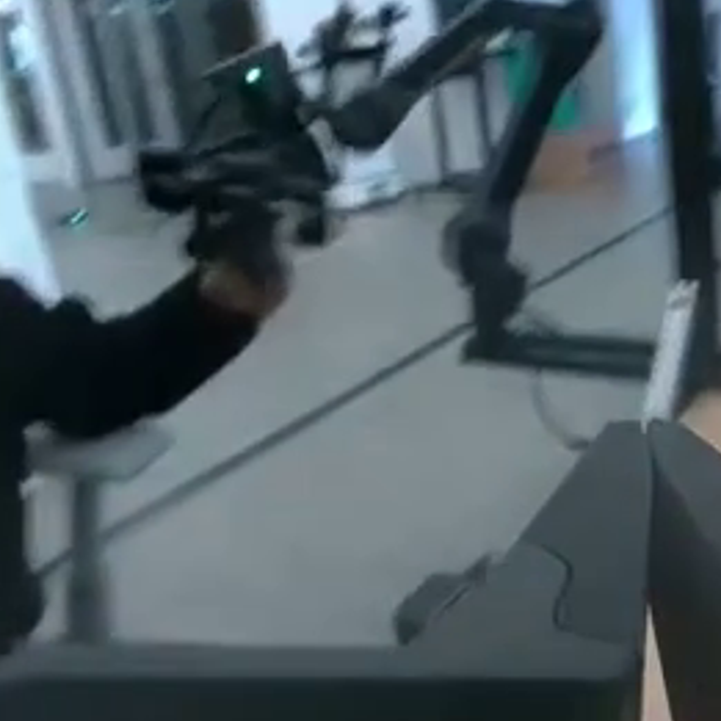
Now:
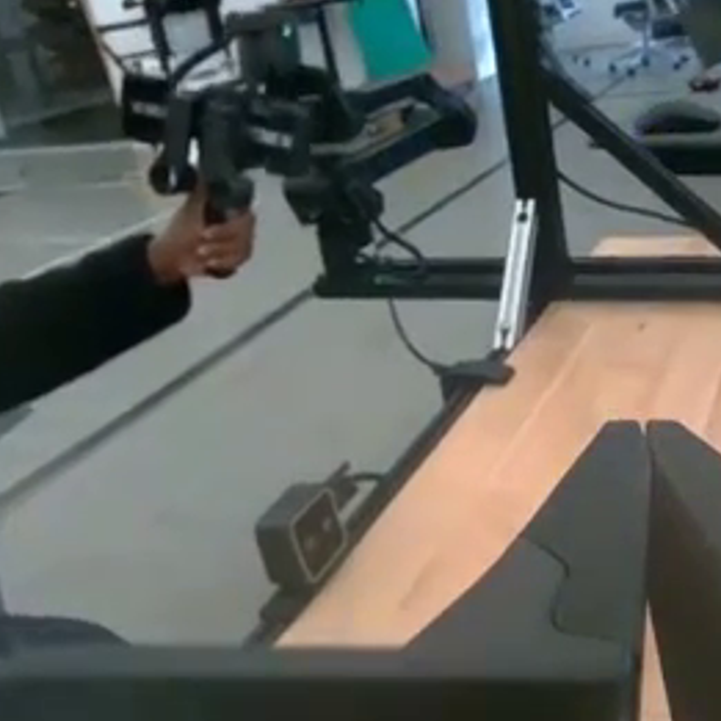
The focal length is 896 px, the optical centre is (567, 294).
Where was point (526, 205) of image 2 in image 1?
[688, 287]
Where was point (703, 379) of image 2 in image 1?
out of view
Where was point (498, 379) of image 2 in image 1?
hidden
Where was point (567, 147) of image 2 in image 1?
out of view
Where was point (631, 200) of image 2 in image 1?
out of view
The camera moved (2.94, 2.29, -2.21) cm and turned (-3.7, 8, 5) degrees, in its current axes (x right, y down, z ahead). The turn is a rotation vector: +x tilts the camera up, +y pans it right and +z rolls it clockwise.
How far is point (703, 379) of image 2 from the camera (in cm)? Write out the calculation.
Match in image 1: out of view, so can't triangulate
Depth ~ 72.4 cm
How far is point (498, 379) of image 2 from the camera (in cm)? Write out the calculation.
Match in image 1: hidden, so can't triangulate
Depth ~ 76.4 cm
